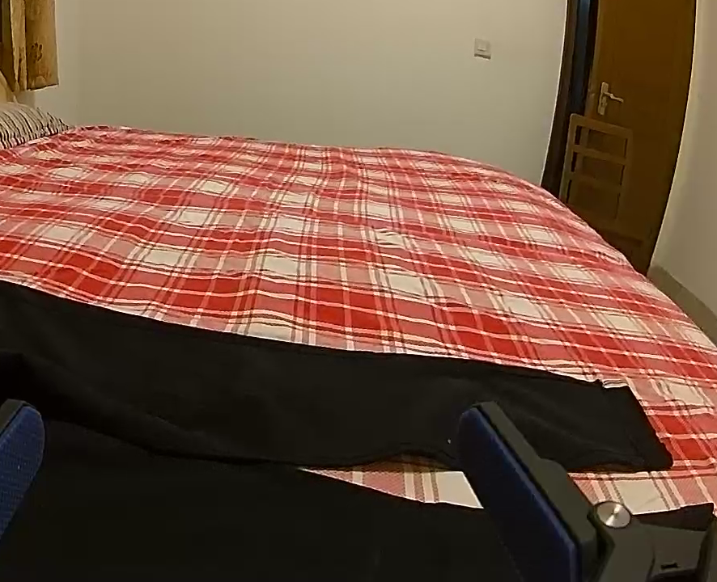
**Range to point [110, 463]?
A. 46.5cm B. 29.4cm C. 73.4cm D. 116.0cm**
B

**Camera distance of point [355, 326]?
A. 27.7cm B. 53.4cm**
B

**Find the distance between point [327, 120] and the camera.
A. 833.4cm B. 433.0cm C. 225.0cm**
C

**distance from camera to point [82, 40]?
A. 347.6cm B. 194.1cm C. 622.3cm**
B

**distance from camera to point [607, 396]?
A. 47.7cm B. 107.1cm C. 71.5cm D. 160.4cm**
A

**Say which is nearer to the lens: point [566, 231] or point [160, 21].
A. point [566, 231] B. point [160, 21]**
A

**What is the distance between point [355, 326] and point [110, 463], measured point to point?
A. 30.1cm B. 18.0cm**
A

